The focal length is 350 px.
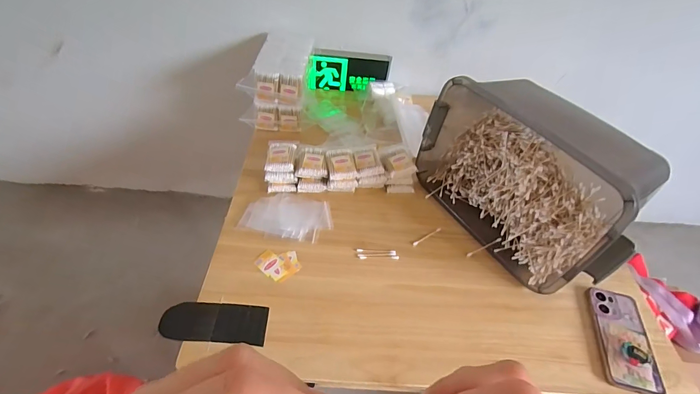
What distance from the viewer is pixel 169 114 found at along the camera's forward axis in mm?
1496

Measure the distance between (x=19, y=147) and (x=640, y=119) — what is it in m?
2.72

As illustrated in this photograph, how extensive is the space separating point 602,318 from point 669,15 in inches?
64.90

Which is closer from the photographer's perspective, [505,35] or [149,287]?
[149,287]

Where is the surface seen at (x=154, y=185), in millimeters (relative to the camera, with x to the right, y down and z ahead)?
(-860, -51, 1527)

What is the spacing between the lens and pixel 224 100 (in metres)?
1.54

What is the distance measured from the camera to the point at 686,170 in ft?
5.31

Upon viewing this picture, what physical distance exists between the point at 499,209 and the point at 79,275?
124.8 centimetres

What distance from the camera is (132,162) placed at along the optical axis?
58.06 inches

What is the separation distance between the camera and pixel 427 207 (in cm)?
73.8

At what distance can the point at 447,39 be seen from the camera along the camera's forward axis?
0.94 m

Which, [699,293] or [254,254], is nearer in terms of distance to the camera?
[254,254]

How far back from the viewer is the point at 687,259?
56.97 inches

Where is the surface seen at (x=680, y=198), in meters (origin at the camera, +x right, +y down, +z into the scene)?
(1.479, 0.006, 1.619)

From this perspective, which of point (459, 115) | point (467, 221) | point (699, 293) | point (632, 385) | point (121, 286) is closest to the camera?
point (632, 385)

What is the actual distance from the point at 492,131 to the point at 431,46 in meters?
0.36

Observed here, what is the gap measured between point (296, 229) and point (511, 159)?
440 millimetres

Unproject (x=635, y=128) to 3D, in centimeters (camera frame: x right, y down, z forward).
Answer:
(137.2, -33.1, 173.7)

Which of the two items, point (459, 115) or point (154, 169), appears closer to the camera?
point (459, 115)

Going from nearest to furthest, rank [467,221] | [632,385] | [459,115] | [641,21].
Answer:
[632,385]
[467,221]
[459,115]
[641,21]

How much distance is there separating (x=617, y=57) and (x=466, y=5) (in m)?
1.27

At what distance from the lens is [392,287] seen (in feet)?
1.99

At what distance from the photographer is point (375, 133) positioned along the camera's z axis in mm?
856
